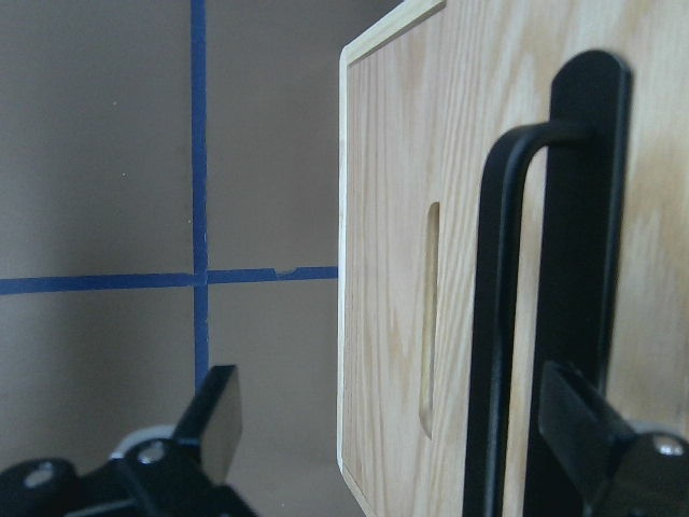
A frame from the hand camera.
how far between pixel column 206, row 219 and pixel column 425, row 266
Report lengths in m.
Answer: 0.171 m.
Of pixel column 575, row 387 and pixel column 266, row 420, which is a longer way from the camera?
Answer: Pixel column 266, row 420.
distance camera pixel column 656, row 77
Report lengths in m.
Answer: 0.131 m.
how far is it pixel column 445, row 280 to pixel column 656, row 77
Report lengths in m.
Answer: 0.118 m.
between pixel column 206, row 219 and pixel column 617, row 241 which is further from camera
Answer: Pixel column 206, row 219.
